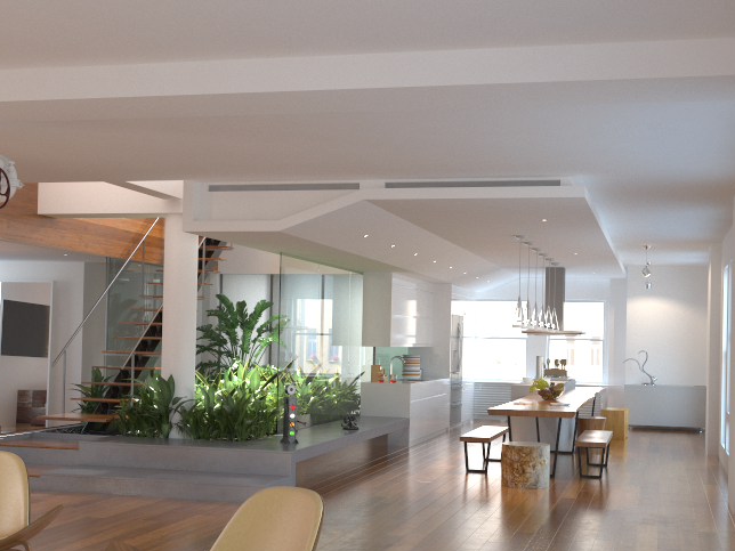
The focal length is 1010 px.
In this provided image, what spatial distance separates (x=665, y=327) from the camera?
54.5 ft

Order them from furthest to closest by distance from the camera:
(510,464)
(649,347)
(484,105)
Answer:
1. (649,347)
2. (510,464)
3. (484,105)

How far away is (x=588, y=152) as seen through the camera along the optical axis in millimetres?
6990

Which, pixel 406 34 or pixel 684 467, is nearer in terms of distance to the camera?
pixel 406 34

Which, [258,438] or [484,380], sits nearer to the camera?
[258,438]

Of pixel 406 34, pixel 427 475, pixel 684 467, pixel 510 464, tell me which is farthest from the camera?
pixel 684 467

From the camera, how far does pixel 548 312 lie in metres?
13.5

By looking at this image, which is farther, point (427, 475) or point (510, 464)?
point (427, 475)

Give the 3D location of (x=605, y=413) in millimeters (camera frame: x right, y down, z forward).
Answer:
(3451, 2001, 14428)

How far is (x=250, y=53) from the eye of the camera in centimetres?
518

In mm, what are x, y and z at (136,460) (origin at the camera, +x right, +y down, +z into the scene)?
(-2114, 1699, 9349)

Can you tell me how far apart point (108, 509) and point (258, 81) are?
4182 mm

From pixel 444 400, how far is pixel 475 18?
1109 cm

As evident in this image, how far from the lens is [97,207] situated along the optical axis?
1033cm

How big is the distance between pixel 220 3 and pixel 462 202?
4.22 metres

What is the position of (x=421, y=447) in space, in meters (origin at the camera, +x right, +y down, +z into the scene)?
(0.70, 2.21, 12.89)

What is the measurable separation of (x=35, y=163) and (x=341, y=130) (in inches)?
117

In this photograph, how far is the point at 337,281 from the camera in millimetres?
12377

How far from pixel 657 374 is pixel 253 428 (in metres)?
8.78

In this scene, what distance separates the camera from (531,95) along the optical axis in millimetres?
5124

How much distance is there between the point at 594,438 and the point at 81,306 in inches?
287

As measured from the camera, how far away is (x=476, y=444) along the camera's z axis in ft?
44.1

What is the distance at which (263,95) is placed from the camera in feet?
17.5
